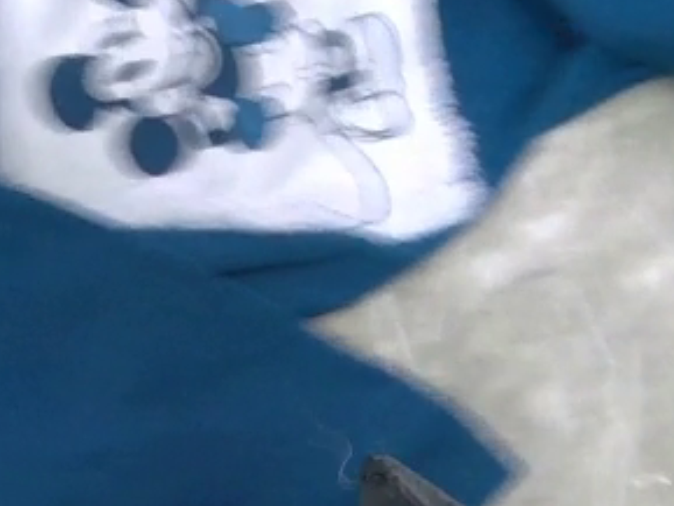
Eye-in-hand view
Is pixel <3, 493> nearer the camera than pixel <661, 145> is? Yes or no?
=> yes
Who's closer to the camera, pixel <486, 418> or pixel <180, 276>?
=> pixel <180, 276>
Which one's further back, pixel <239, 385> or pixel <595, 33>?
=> pixel <595, 33>
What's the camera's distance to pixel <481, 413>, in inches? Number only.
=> 13.4
